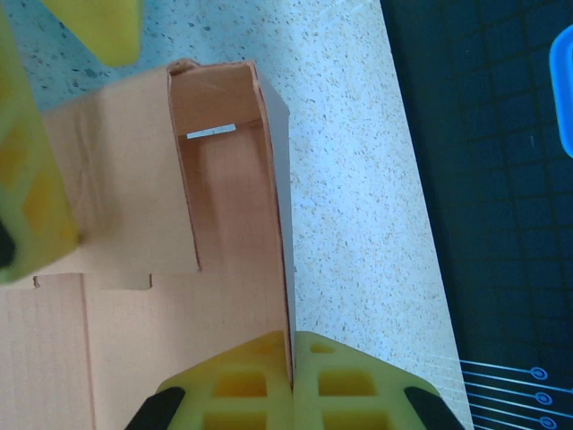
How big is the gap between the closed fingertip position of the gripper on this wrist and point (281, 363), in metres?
0.02

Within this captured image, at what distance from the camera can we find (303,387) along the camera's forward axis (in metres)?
0.06

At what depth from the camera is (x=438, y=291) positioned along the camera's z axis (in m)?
0.45

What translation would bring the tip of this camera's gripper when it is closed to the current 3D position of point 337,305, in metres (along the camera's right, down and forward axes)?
(0.040, 0.038, 0.198)

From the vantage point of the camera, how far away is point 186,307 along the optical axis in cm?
12.7

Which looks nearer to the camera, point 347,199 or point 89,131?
point 89,131

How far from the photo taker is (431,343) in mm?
416

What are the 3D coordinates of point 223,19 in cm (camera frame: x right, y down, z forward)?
(-4.2, -13.1, 22.9)

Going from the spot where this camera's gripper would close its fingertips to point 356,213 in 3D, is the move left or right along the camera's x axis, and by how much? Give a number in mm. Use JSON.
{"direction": "right", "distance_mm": 62}

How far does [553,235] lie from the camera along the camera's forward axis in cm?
38.6

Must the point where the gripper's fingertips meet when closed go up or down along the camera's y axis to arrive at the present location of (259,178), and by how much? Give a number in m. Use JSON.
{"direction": "up", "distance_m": 0.047}

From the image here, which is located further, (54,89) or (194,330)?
(54,89)

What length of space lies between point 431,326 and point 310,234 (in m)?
0.24

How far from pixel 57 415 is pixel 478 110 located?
1.467 feet

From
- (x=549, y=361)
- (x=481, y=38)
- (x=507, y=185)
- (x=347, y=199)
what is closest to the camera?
(x=347, y=199)

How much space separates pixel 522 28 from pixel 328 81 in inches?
8.48

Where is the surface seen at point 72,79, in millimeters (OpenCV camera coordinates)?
(-99, -64, 160)

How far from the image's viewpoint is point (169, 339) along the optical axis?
13.0 cm

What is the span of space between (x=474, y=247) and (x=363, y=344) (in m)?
0.23

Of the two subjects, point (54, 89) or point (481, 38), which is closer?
point (54, 89)

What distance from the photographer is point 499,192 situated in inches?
16.00

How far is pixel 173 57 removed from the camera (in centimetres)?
20.0

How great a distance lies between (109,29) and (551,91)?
0.40 metres

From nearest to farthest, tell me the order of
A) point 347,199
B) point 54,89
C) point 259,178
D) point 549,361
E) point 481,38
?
1. point 259,178
2. point 54,89
3. point 347,199
4. point 481,38
5. point 549,361

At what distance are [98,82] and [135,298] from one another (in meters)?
0.11

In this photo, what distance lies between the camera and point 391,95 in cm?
39.9

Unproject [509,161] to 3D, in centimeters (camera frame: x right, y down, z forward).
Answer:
(25.0, -6.4, 39.1)
